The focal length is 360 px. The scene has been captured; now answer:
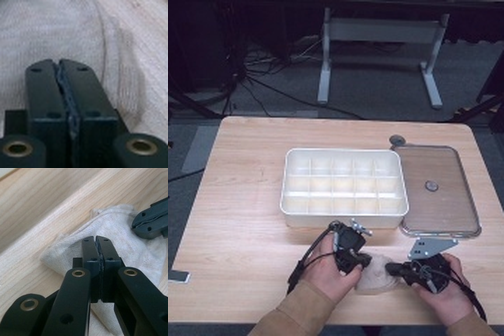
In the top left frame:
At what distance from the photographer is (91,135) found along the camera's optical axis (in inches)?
2.73

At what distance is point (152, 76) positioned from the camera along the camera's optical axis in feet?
0.424

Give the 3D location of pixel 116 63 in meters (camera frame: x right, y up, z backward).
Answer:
(0.009, 0.006, -0.104)

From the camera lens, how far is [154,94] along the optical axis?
12.6cm

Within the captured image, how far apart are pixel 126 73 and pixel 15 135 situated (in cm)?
5.2

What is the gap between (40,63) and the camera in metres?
0.089

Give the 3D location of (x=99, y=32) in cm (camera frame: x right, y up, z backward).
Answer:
(0.4, 1.5, -10.2)

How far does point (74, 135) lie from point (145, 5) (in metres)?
0.086

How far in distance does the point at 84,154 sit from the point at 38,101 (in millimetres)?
14

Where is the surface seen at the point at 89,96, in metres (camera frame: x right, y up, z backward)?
(0.001, -0.002, -0.076)

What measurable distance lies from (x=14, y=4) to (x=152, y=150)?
0.058 meters

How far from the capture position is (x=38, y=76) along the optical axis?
0.272 ft

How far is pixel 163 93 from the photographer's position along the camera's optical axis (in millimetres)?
127

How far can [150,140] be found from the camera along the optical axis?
0.069 meters

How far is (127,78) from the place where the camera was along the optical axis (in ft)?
0.374

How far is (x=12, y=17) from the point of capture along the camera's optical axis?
9.9 cm

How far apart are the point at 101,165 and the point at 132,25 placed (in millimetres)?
78
